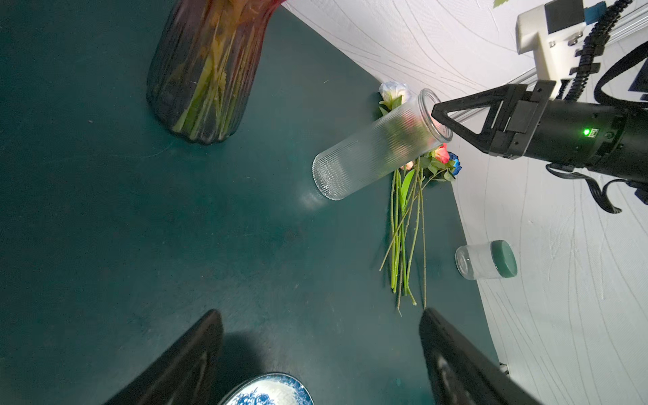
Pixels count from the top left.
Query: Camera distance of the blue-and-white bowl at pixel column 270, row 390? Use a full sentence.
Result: In camera coordinates, the blue-and-white bowl at pixel column 270, row 390 has a depth of 8.8 inches.
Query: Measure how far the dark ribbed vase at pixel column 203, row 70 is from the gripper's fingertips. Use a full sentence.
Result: The gap from the gripper tips to the dark ribbed vase at pixel column 203, row 70 is around 8.9 inches.
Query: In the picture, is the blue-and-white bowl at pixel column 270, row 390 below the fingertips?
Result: Yes.
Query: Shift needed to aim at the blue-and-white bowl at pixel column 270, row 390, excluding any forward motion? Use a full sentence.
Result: The lateral and vertical move bringing the gripper in line with the blue-and-white bowl at pixel column 270, row 390 is 2.0 inches left and 6.9 inches down.
